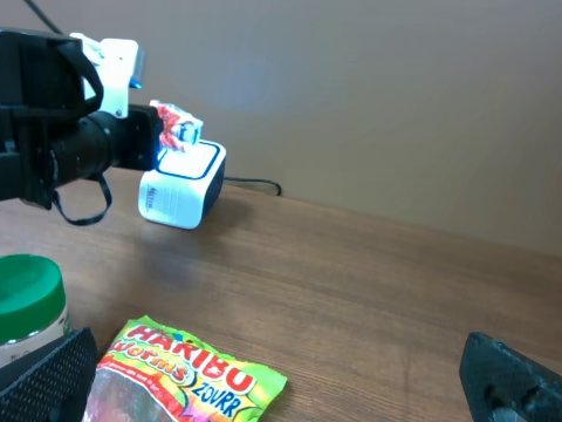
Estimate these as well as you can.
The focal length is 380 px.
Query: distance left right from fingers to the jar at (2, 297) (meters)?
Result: 0.174 m to the left
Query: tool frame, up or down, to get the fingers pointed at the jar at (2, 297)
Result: down
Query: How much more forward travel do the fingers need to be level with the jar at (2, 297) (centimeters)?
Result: 11.9 cm
